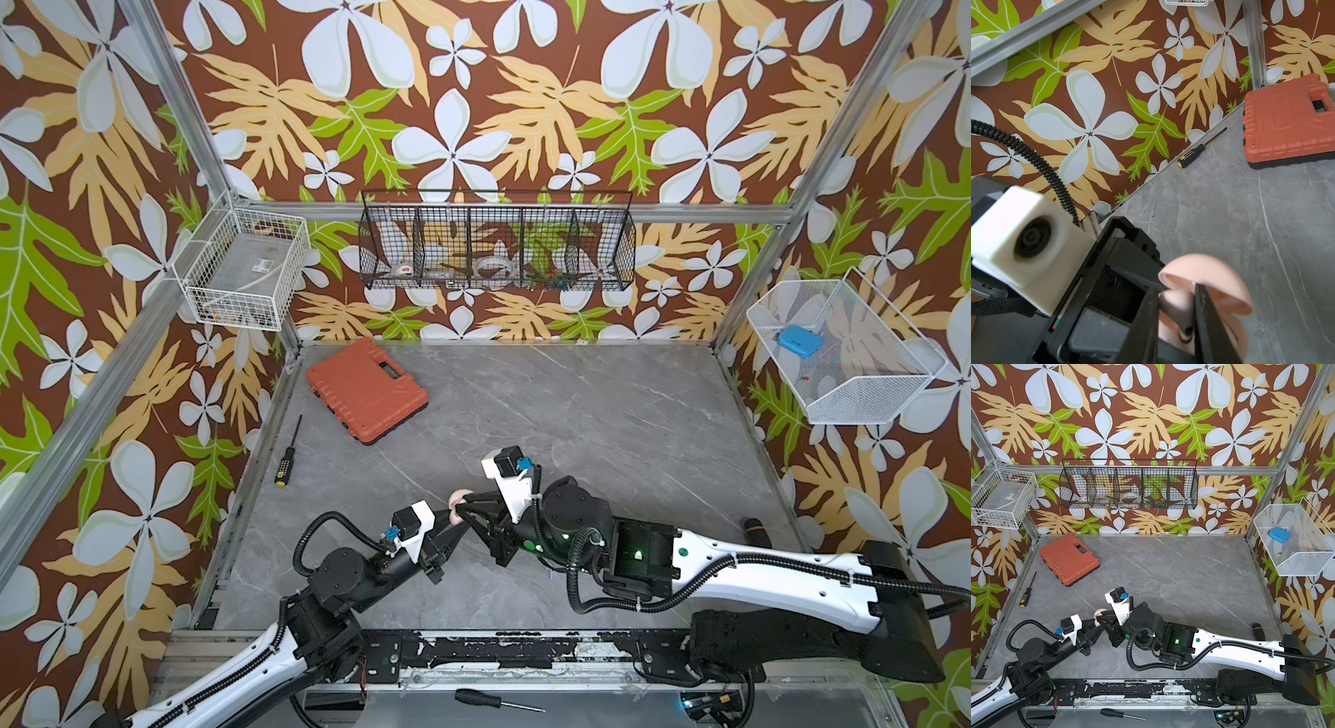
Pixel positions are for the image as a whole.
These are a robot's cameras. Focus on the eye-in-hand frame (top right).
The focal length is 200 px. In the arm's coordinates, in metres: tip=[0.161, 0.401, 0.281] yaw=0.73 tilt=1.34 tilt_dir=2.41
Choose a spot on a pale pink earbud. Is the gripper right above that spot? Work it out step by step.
Pale pink earbud: pixel (1177, 307)
Where the gripper would land: (1180, 305)
Error right in the picture ~ -0.002 m
Error up in the picture ~ -0.001 m
Picture right, in the arm's axes = (cos(yaw), sin(yaw)) = (cos(0.73), sin(0.73)) = (0.745, 0.667)
Picture up, in the arm's axes = (-sin(yaw), cos(yaw)) = (-0.667, 0.745)
Move = error right * picture right + error up * picture up = -0.002 * (0.745, 0.667) + (-0.001) * (-0.667, 0.745) = (-0.001, -0.002) m
Target = tip + move = (0.161, 0.401) + (-0.001, -0.002) = (0.160, 0.399) m
Distance to move = sqrt((-0.001)**2 + (-0.002)**2) = 0.002 m
Lined up (within 0.02 m)? 0.002 < 0.02, so yes
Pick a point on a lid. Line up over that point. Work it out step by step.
Lid: pixel (1210, 276)
Where the gripper would land: (1180, 305)
Error right in the picture ~ 0.018 m
Error up in the picture ~ 0.007 m
Picture right, in the arm's axes = (cos(yaw), sin(yaw)) = (cos(0.73), sin(0.73)) = (0.745, 0.667)
Picture up, in the arm's axes = (-sin(yaw), cos(yaw)) = (-0.667, 0.745)
Move = error right * picture right + error up * picture up = 0.018 * (0.745, 0.667) + 0.007 * (-0.667, 0.745) = (0.009, 0.017) m
Target = tip + move = (0.161, 0.401) + (0.009, 0.017) = (0.170, 0.418) m
Distance to move = sqrt(0.009**2 + 0.017**2) = 0.019 m
Lined up before moving (within 0.02 m)? 0.019 < 0.02, so yes
